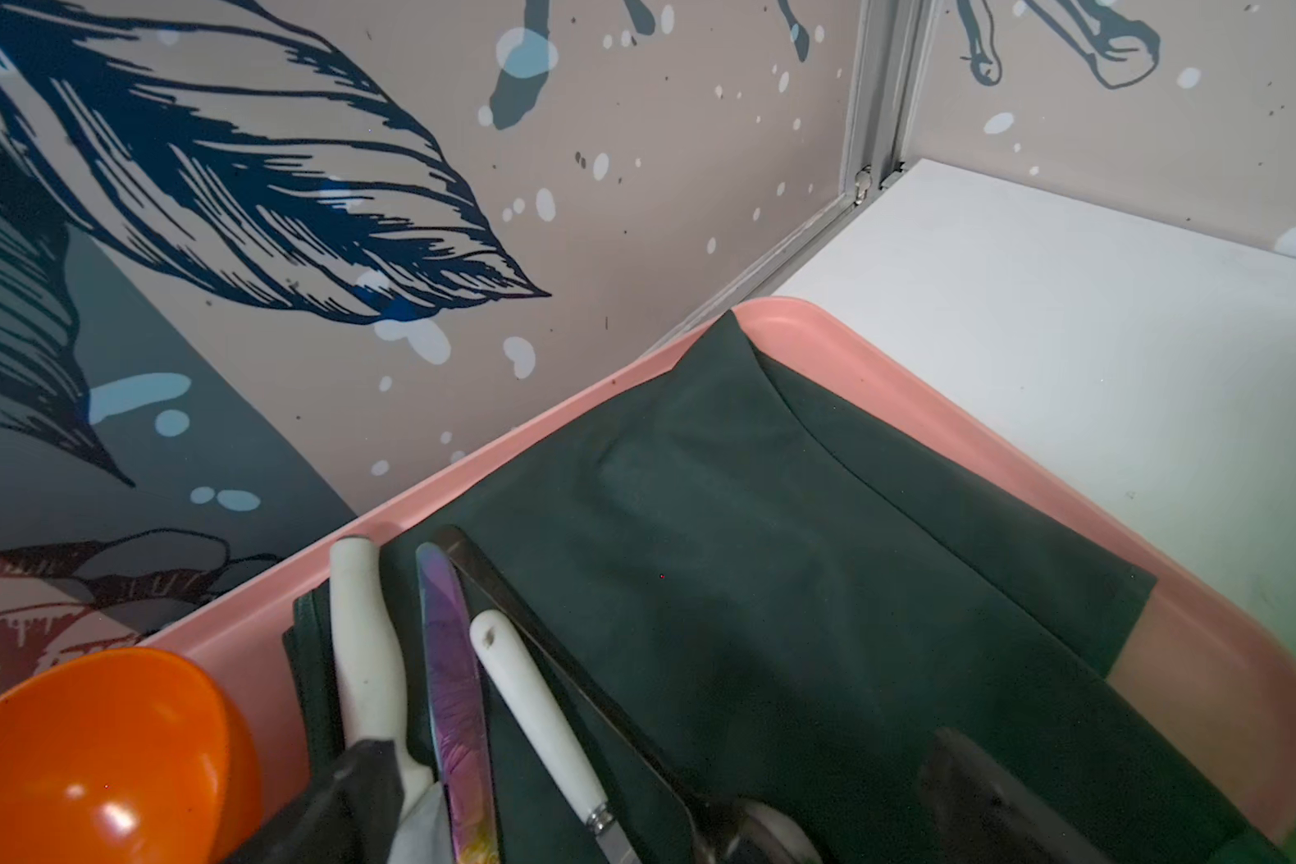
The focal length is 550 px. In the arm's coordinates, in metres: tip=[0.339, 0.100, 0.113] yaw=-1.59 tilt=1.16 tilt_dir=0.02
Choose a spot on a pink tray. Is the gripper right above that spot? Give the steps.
Pink tray: at (1204, 671)
Spot straight below the gripper: (689, 834)
Error right in the picture ≈ 0.173 m
Error up in the picture ≈ 0.041 m
Picture right, in the arm's axes = (cos(yaw), sin(yaw)) = (cos(-1.59), sin(-1.59)) = (-0.019, -1.000)
Picture up, in the arm's axes = (-sin(yaw), cos(yaw)) = (1.000, -0.019)
Move = error right · picture right + error up · picture up = 0.173 · (-0.019, -1.000) + 0.041 · (1.000, -0.019) = (0.038, -0.174) m
Target = tip + move = (0.339, 0.100) + (0.038, -0.174) = (0.377, -0.074) m
Length of the move = √(0.038² + (-0.174)²) = 0.178 m
Lined up (within 0.02 m)? 0.178 ≥ 0.02, so no
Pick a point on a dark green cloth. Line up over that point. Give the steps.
Dark green cloth: at (810, 599)
Spot straight below the gripper: (689, 834)
Error right in the picture ≈ 0.047 m
Error up in the picture ≈ 0.067 m
Picture right, in the arm's axes = (cos(yaw), sin(yaw)) = (cos(-1.59), sin(-1.59)) = (-0.019, -1.000)
Picture up, in the arm's axes = (-sin(yaw), cos(yaw)) = (1.000, -0.019)
Move = error right · picture right + error up · picture up = 0.047 · (-0.019, -1.000) + 0.067 · (1.000, -0.019) = (0.066, -0.048) m
Target = tip + move = (0.339, 0.100) + (0.066, -0.048) = (0.405, 0.052) m
Length of the move = √(0.066² + (-0.048)²) = 0.082 m
Lined up already (within 0.02 m)? 0.082 ≥ 0.02, so no
